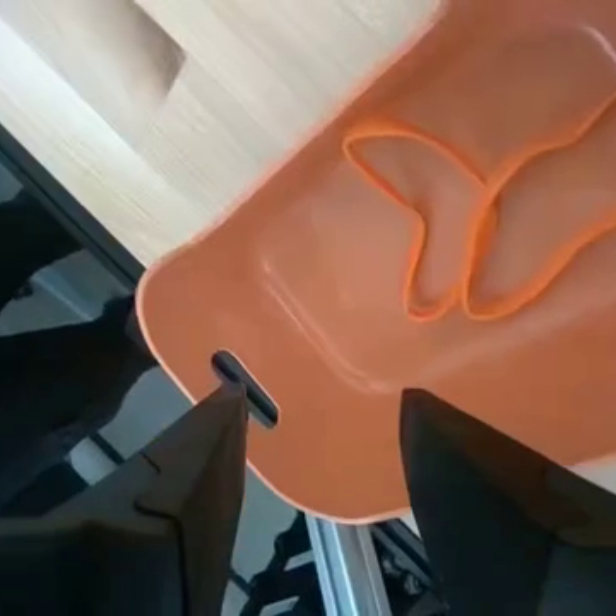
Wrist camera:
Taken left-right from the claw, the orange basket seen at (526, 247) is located 65 millimeters to the right.
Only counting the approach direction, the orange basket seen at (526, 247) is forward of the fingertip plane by 66 millimeters.
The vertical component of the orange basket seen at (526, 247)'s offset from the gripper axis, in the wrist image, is 16 millimeters up.
